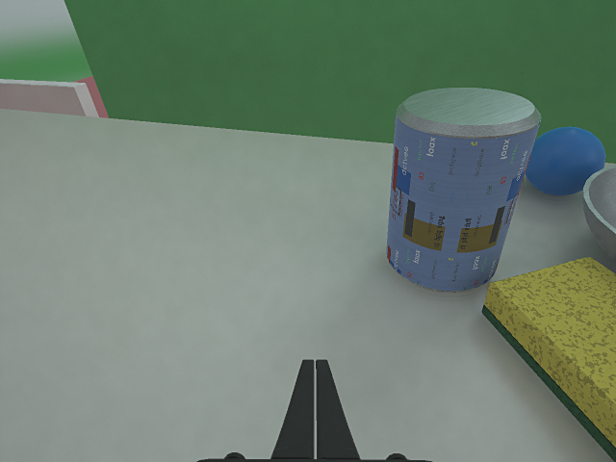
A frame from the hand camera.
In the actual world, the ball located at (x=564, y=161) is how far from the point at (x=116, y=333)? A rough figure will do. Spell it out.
thirty-four centimetres
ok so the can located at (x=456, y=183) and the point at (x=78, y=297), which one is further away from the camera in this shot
the point at (x=78, y=297)
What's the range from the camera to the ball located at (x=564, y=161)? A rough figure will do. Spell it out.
twenty-nine centimetres
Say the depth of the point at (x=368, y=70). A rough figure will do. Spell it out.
seventy-four centimetres
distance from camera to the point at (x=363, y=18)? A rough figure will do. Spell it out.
sixty-nine centimetres
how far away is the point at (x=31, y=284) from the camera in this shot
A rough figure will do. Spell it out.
twenty-seven centimetres
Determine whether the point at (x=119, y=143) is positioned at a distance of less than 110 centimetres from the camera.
yes
